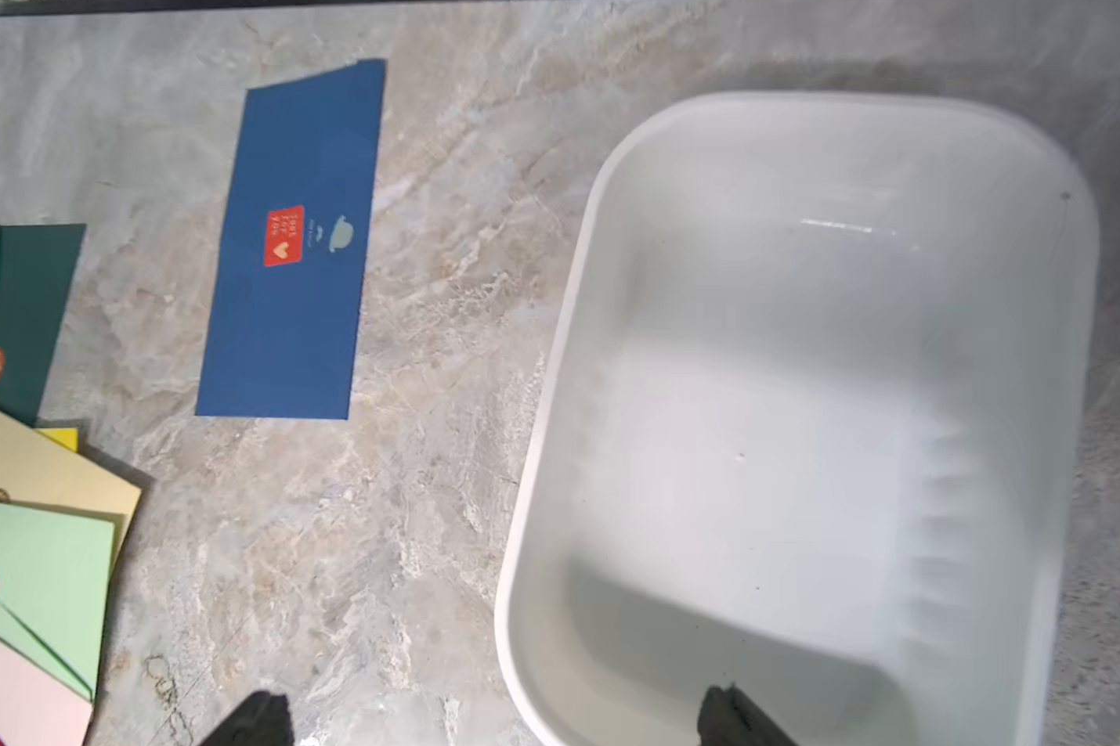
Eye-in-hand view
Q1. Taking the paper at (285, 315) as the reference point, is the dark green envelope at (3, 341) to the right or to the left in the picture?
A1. Left.

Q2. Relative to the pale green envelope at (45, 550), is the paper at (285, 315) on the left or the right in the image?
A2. Right.

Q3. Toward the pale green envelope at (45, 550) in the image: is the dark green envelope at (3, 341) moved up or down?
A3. Down.

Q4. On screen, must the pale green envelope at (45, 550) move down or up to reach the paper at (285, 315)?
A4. Up.

